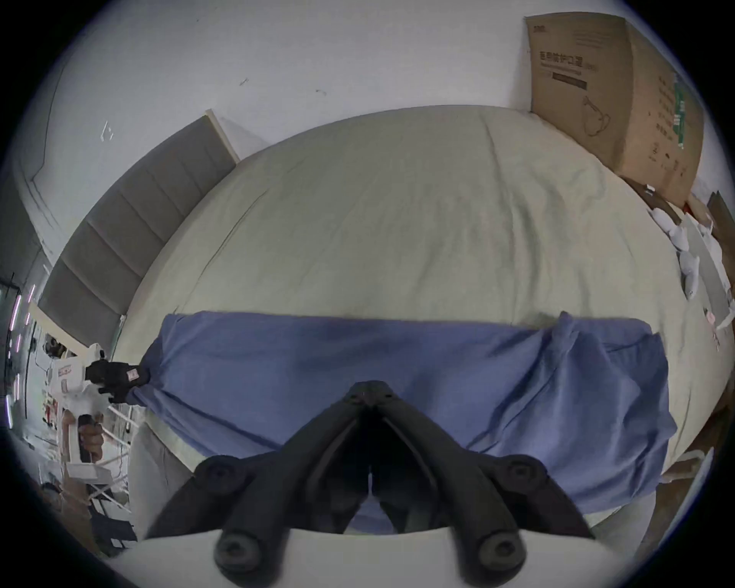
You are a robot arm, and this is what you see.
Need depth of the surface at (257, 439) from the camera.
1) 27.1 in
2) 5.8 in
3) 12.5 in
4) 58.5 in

2) 5.8 in

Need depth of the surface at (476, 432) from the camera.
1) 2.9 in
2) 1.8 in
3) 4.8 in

3) 4.8 in

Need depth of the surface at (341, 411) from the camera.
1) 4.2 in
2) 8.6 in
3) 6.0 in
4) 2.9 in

4) 2.9 in

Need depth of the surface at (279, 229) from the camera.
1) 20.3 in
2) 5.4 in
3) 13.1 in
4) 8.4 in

3) 13.1 in

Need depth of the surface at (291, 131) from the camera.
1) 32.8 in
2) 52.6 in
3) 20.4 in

1) 32.8 in

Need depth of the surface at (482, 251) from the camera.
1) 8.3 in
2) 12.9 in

1) 8.3 in

